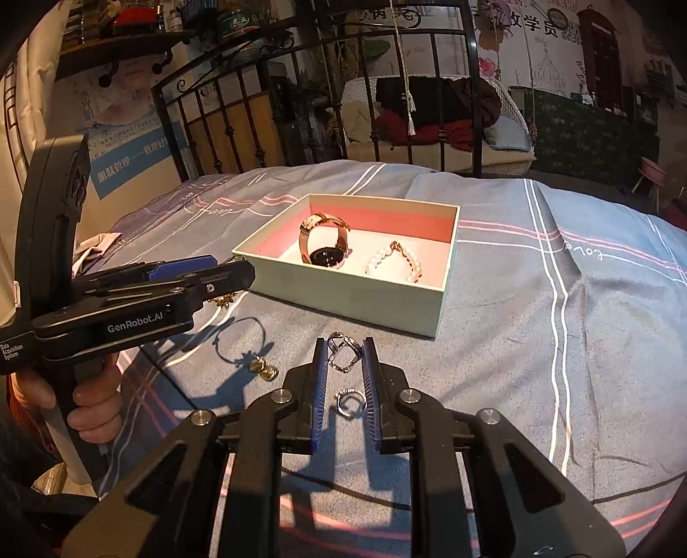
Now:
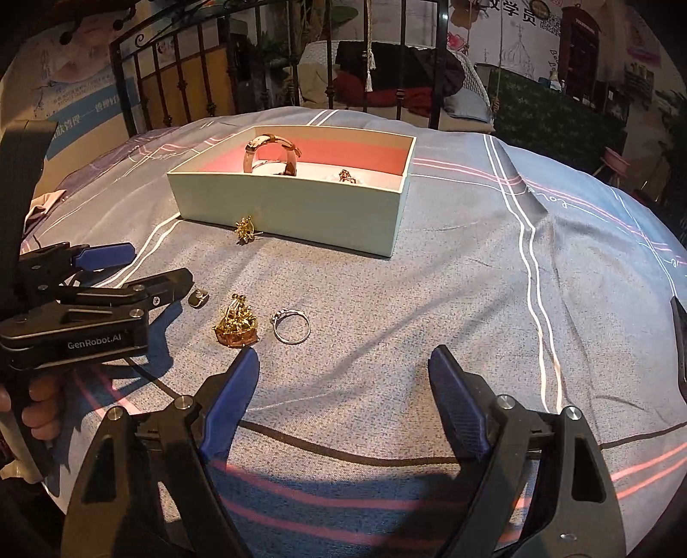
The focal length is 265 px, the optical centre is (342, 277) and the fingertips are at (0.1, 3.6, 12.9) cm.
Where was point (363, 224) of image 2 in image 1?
[411, 312]
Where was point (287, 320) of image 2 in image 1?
[348, 398]
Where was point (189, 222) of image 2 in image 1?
[255, 294]
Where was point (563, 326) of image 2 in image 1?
[583, 392]
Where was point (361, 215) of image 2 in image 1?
[410, 306]
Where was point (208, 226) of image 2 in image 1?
[273, 301]
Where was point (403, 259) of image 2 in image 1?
[446, 339]
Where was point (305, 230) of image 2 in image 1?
[361, 314]
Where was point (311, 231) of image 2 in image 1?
[365, 315]
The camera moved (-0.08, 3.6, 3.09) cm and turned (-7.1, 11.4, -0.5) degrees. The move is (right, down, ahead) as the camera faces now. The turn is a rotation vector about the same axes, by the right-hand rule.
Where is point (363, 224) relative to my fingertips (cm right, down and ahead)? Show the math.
Same point in image 1: (411, 312)
Lens distortion: small
Corrected for the turn = (411, 312) rotated by (7.1, -11.4, 0.5) degrees = (356, 279)
Disparity in y = 279 - 224 = 55 px
Pixels from centre = 279 - 277 = 2 px
Depth = (focal length * move down - pixels from centre * move ahead) / disparity = (265 * 3.6 - 2 * 3.09) / 55 = (954 - 6.18) / 55 = 947.82 / 55 = 17.2 cm
Right of the camera = (x - centre x) * depth / focal length = (363 - 342) * 17.2 / 265 = 1.4 cm
Down from the camera = (y - centre y) * depth / focal length = (224 - 277) * 17.2 / 265 = -3.4 cm
From the fingertips = (right, down, depth) - fingertips = (1.4, -3.4, 17.2) - (0.1, 3.6, 12.9) = (1.3, -7.0, 4.3) cm
Is that point where the fingertips would close? no
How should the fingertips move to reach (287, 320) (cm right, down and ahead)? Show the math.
Same point in image 1: (348, 398)
Lens distortion: too large to triangulate
Estimated depth ≈ 13.8 cm
Right of the camera = (x - centre x) * depth / focal length = (287 - 342) * 13.8 / 265 = -2.9 cm
Down from the camera = (y - centre y) * depth / focal length = (320 - 277) * 13.8 / 265 = 2.2 cm
From the fingertips = (right, down, depth) - fingertips = (-2.9, 2.2, 13.8) - (0.1, 3.6, 12.9) = (-3.0, -1.4, 0.9) cm
Is that point where the fingertips would close? maybe
